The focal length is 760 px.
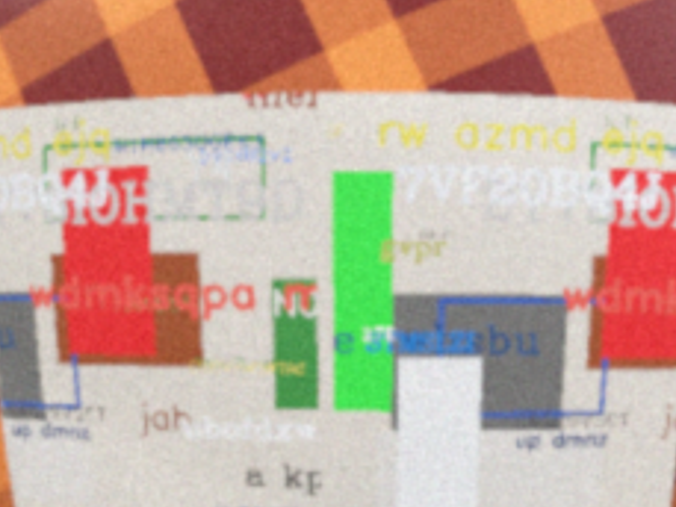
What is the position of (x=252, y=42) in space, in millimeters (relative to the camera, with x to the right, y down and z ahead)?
(-21, -50, 176)

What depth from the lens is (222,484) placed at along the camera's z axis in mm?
172

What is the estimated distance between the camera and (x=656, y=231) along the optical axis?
158 millimetres

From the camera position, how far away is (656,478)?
0.164m

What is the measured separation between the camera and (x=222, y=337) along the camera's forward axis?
16.8 cm

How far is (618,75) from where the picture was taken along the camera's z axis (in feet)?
0.560

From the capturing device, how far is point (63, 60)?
0.590 ft

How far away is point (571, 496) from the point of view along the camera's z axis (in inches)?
6.54

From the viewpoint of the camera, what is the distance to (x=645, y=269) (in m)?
0.159

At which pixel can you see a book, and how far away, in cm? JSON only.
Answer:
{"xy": [340, 434], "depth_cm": 16.8}
